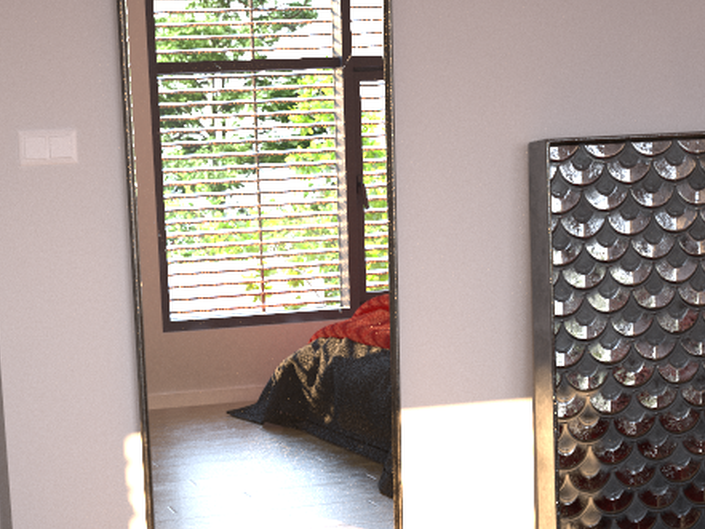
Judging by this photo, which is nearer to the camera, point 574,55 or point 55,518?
point 55,518

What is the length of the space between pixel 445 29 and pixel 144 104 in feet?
2.61

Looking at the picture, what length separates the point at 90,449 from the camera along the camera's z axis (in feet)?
11.3

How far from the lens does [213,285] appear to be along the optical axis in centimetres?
352

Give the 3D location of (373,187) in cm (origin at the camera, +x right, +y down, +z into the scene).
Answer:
(5, -19, 365)

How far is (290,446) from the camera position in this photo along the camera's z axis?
11.8ft

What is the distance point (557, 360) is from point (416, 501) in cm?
51

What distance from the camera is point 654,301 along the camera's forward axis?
383cm

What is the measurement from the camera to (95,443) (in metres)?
3.45

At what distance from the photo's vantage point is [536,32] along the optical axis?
3.79 m

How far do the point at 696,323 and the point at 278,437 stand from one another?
115 centimetres

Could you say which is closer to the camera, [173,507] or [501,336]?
[173,507]

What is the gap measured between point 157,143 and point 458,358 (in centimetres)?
97

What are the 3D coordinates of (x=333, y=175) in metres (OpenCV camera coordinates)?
(-0.05, -0.22, 3.61)

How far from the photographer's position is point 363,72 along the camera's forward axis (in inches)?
143

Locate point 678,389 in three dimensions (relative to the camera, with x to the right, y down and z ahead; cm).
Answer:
(85, 33, 385)

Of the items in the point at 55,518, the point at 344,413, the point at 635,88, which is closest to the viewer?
the point at 55,518

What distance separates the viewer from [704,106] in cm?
396

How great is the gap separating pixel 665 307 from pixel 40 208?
64.7 inches

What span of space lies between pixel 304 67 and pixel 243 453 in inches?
38.0

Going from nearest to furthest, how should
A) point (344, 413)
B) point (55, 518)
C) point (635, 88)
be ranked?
1. point (55, 518)
2. point (344, 413)
3. point (635, 88)

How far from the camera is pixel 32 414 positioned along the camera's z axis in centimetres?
339
